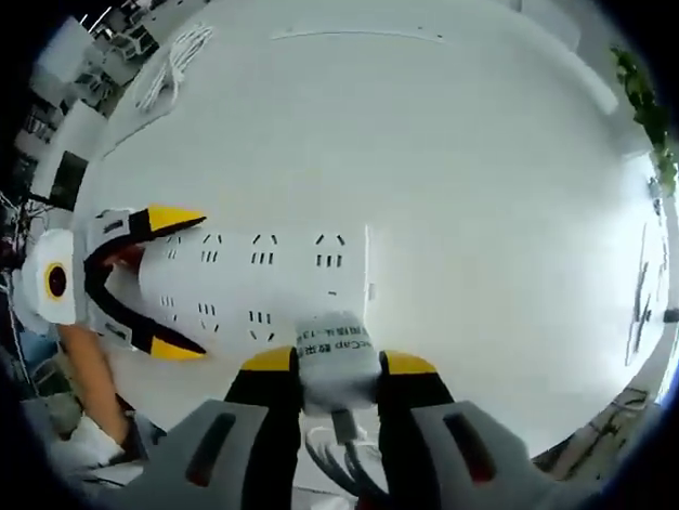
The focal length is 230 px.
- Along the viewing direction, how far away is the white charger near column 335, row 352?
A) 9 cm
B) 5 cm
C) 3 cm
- A) 9 cm
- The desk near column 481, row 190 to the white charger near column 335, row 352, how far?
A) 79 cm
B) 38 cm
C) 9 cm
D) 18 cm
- D) 18 cm
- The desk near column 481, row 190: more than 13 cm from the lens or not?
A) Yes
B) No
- A) Yes
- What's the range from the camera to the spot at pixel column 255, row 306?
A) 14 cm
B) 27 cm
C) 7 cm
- A) 14 cm
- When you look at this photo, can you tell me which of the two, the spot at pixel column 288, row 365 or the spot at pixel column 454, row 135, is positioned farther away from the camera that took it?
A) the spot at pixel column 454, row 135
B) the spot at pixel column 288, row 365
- A) the spot at pixel column 454, row 135
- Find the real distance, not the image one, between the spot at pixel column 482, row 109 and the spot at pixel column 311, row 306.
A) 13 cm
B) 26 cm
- B) 26 cm
